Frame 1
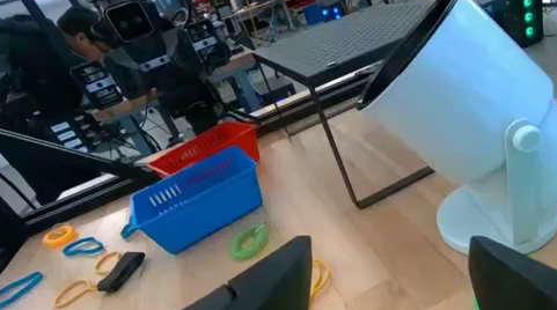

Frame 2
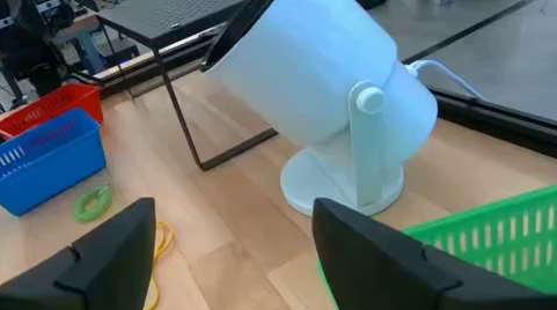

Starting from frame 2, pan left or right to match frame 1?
Left
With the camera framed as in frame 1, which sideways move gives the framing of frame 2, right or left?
Right
